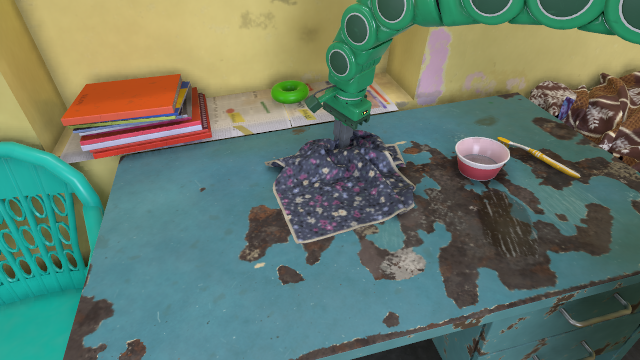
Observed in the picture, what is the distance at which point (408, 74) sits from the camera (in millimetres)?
1088

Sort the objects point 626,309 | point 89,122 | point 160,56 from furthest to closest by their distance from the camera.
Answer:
point 160,56
point 89,122
point 626,309

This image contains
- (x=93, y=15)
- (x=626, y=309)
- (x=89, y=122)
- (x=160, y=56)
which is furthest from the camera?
(x=160, y=56)

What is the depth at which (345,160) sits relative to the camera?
2.776 feet

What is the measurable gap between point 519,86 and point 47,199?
1274mm

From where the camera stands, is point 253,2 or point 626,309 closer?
point 626,309

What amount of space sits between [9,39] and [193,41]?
0.394 metres

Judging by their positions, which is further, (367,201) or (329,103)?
(329,103)

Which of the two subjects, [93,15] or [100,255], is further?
[93,15]

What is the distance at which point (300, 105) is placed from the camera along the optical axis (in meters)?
1.077

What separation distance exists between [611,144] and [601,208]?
39.3 centimetres

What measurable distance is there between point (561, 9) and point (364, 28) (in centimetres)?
28.6

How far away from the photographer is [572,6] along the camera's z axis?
1.390ft

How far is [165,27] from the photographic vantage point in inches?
39.60

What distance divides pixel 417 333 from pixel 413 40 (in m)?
0.777

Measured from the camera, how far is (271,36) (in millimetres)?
1084

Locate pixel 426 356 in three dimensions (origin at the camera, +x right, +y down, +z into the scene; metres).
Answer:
(0.351, 0.582, 1.289)

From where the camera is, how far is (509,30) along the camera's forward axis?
1.016m

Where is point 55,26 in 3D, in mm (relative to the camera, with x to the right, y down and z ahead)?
(-641, -372, 946)

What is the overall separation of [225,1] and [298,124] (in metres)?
0.368

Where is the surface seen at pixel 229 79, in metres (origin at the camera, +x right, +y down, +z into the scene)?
(-0.261, -0.290, 1.127)

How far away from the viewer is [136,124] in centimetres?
91.2

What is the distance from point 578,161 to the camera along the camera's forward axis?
2.740 feet
